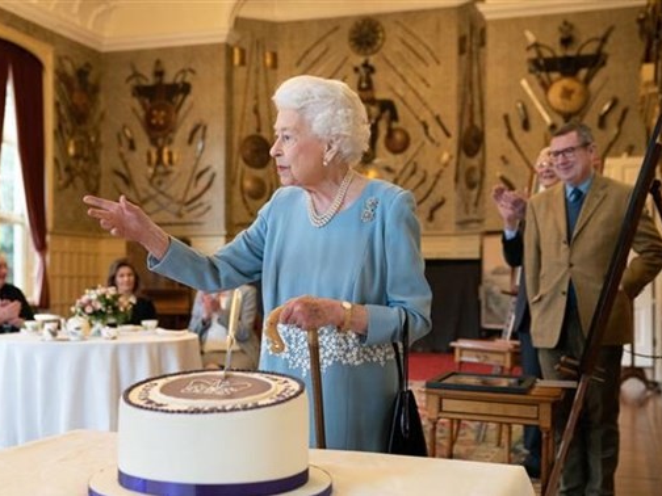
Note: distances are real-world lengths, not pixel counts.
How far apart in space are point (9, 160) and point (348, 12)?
6239 mm

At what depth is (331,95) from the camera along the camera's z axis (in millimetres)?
1799

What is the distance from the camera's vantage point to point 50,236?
12.5m

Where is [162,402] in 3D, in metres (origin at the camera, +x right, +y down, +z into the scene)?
(-0.22, 0.21, 1.06)

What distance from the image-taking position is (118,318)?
4.98 metres

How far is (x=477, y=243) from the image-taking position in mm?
12822

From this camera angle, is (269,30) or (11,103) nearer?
(11,103)

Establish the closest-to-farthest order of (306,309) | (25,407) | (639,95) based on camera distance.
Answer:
(306,309), (25,407), (639,95)

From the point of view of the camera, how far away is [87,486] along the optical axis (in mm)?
1130

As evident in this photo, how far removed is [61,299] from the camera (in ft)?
42.1

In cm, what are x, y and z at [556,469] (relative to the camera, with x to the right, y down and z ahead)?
(70, 68, 249)

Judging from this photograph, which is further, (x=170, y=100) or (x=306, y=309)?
(x=170, y=100)

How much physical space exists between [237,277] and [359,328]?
45 centimetres

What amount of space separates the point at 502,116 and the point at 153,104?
5996 mm

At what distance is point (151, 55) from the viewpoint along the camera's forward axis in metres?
13.9

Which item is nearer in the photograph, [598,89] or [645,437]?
[645,437]

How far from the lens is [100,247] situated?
1400 centimetres

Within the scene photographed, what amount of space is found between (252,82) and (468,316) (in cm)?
560

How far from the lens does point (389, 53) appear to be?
13.7 meters

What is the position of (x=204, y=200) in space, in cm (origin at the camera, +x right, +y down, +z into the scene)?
(-218, -82, 1363)

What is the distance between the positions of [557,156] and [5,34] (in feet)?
33.7

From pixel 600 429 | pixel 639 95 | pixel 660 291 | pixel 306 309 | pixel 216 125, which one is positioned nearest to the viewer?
pixel 306 309

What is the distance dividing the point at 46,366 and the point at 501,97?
9.02 metres
